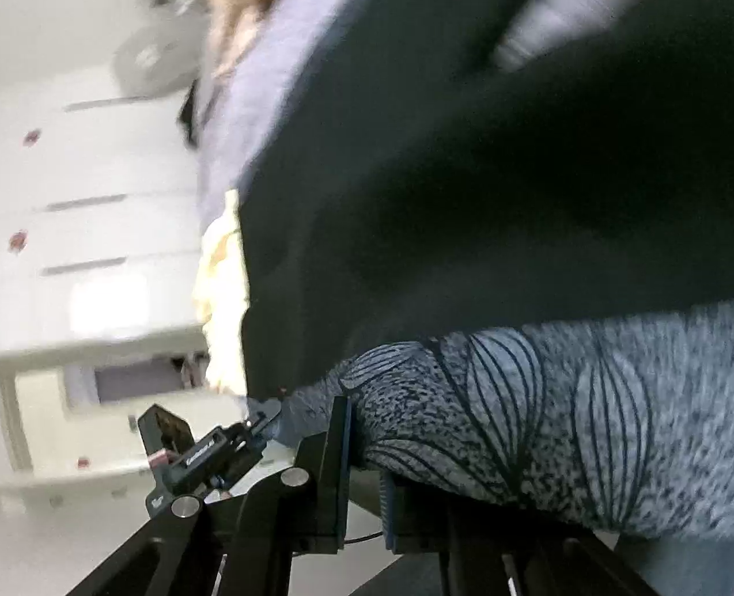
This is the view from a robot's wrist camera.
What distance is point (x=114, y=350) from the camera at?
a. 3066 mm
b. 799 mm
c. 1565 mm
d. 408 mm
c
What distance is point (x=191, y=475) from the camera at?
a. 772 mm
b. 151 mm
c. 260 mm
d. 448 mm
c
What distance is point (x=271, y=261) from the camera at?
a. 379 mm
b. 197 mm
a
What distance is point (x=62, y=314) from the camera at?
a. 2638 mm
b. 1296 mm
b
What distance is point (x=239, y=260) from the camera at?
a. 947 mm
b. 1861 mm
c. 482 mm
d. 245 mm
c
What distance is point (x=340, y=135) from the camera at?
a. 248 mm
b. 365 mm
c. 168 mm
a
